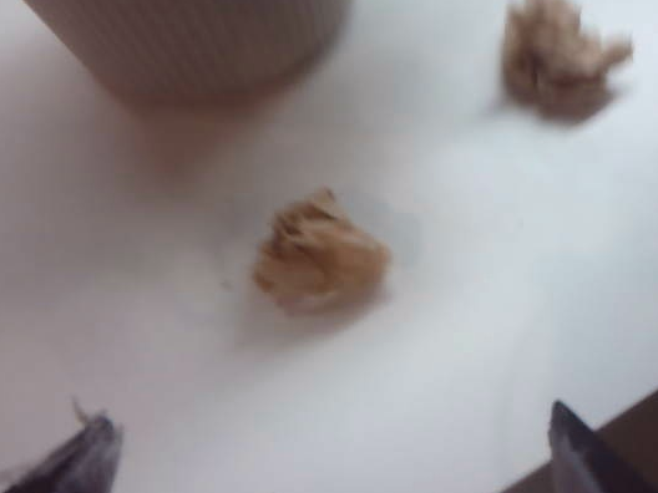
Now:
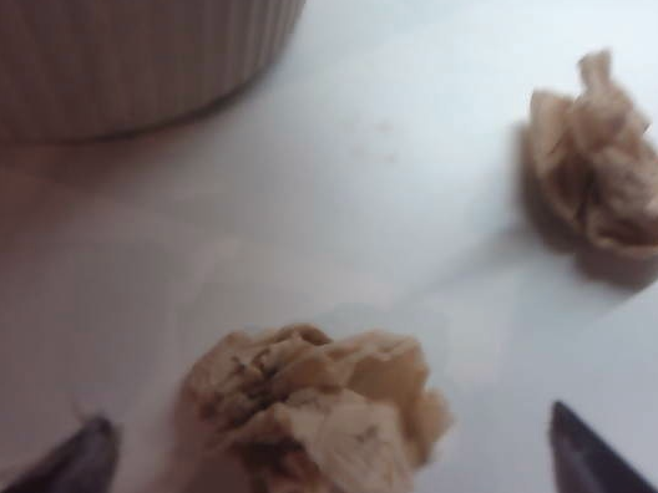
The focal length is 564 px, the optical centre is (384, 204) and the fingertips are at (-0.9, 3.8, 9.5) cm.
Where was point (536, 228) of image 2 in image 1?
[511, 97]
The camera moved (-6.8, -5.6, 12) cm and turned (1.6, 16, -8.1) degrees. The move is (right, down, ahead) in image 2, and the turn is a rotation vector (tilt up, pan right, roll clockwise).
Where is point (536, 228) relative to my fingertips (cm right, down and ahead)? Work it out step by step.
In image 1: (511, 97)
Lens distortion: small
With the camera's turn undone = (511, 97) rotated by (-1.6, -16, 8.1) degrees = (364, 123)
Shift in x = 364 - 536 = -172 px
Pixels from centre = 364 - 384 = -20 px
Depth = (focal length * move right - pixels from centre * move ahead) / shift = (564 * (-6.8) - (-20) * 12) / (-172) = (-3835.2 - (-240)) / (-172) = -3595.2 / (-172) = 20.9 cm
Right of the camera = (x - centre x) * depth / focal length = (536 - 384) * 20.9 / 564 = 5.6 cm
Down from the camera = (y - centre y) * depth / focal length = (228 - 204) * 20.9 / 564 = 0.9 cm
Offset = (right, down, depth) - fingertips = (5.6, 0.9, 20.9) - (-0.9, 3.8, 9.5) = (6.5, -2.9, 11.4) cm
Is that point where the fingertips would close? no
